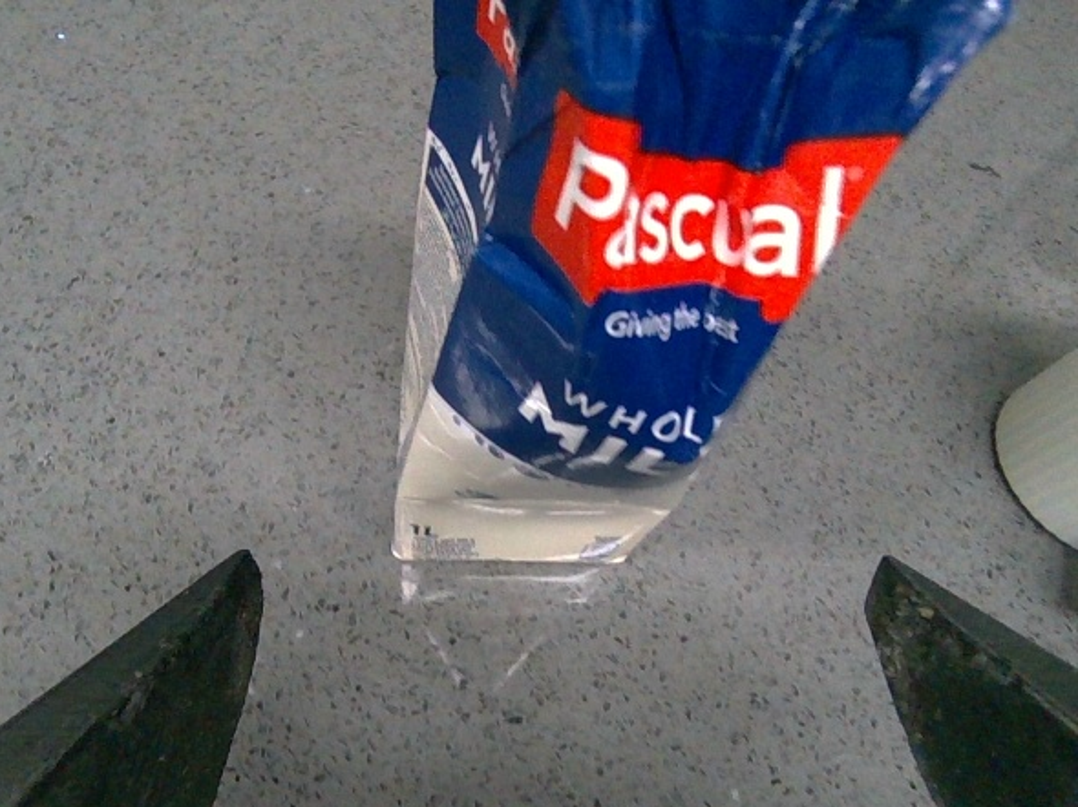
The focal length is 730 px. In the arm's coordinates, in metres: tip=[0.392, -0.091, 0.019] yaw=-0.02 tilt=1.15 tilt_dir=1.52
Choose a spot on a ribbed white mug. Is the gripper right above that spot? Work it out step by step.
Ribbed white mug: pixel (1038, 415)
Spot straight below the gripper: (487, 774)
Gap right in the picture ≈ 0.188 m
Gap up in the picture ≈ 0.114 m
Picture right, in the arm's axes = (cos(yaw), sin(yaw)) = (cos(-0.02), sin(-0.02)) = (1.000, -0.020)
Picture up, in the arm's axes = (-sin(yaw), cos(yaw)) = (0.020, 1.000)
Move = gap right × picture right + gap up × picture up = 0.188 × (1.000, -0.020) + 0.114 × (0.020, 1.000) = (0.190, 0.110) m
Target = tip + move = (0.392, -0.091) + (0.190, 0.110) = (0.582, 0.019) m
Length of the move = √(0.190² + 0.110²) = 0.220 m
Lined up (within 0.02 m)? 0.220 ≥ 0.02, so no
